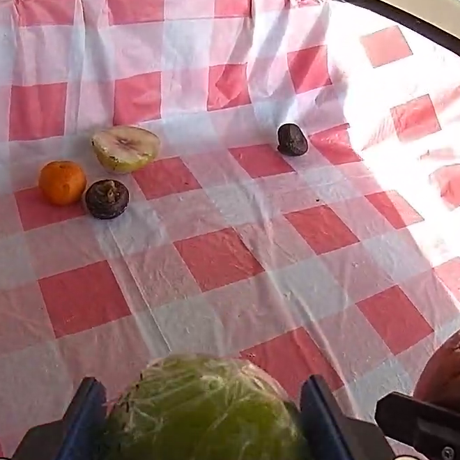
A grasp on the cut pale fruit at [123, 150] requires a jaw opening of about 0.061 m.
